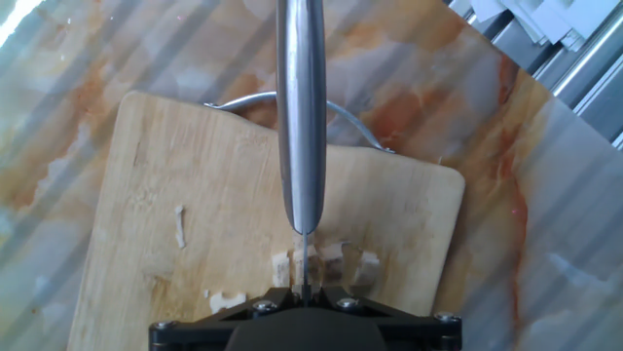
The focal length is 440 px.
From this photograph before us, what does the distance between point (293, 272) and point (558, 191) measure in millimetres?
196

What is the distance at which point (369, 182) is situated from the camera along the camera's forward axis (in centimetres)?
29.2

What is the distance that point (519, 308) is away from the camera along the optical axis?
323mm

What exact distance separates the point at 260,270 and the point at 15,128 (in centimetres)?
19.1

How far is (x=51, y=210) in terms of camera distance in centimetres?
30.3

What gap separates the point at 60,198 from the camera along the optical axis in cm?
30.3

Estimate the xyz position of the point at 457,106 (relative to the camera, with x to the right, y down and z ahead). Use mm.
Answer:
(99, -45, 306)

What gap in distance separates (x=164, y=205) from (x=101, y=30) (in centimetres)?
12.3

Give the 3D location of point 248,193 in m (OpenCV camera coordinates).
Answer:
(-0.043, 0.015, 0.290)

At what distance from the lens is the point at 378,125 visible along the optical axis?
0.305m

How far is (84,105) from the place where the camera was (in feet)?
0.976

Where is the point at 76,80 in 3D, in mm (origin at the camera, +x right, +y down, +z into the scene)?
(-159, -61, 296)

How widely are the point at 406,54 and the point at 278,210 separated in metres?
0.137

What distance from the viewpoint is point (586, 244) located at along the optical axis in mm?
320

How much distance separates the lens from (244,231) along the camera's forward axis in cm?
29.2

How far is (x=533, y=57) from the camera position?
0.307 metres

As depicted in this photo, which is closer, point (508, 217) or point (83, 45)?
point (83, 45)

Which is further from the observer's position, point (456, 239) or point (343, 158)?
point (456, 239)

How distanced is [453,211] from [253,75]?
0.163 m

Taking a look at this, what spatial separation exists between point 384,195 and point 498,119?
9.9 cm
